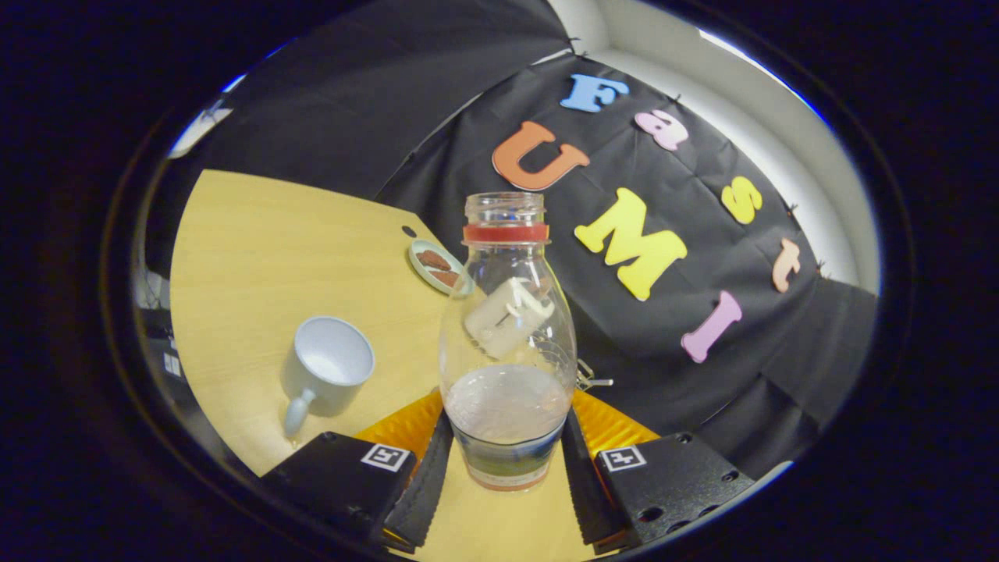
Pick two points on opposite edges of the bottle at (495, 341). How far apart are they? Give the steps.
True size ≈ 5.5 cm
Edge pixels: (440, 341), (575, 341)
Size in pixels = 575 - 440 = 135 px
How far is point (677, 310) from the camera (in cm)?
73.8
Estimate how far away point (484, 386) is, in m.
0.09
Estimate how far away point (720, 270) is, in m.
0.70
